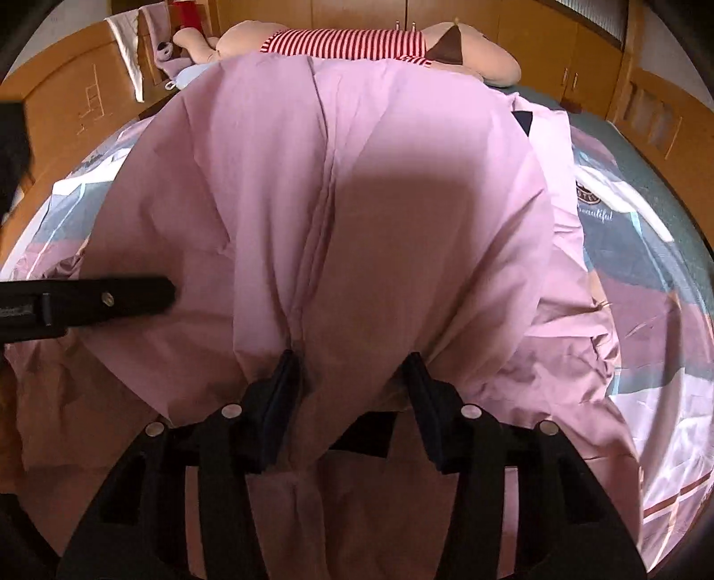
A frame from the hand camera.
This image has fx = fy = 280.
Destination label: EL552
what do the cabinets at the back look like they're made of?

Wood, or a wood-look finish

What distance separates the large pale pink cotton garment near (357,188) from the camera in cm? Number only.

11.7

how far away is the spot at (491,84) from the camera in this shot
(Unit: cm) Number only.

60.5

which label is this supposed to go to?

It should go to EL552.

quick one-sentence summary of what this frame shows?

Black gripper jaws are at a large piece of pink cloth on a bed with a patterned cover, with a stuffed toy in red and white stripes lying behind it and wooden cabinets in the background.

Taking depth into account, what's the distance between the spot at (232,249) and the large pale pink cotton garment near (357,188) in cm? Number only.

7.2

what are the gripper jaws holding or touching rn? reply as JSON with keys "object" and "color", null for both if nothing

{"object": "fabric", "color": "pink"}

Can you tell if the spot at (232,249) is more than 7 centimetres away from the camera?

Yes

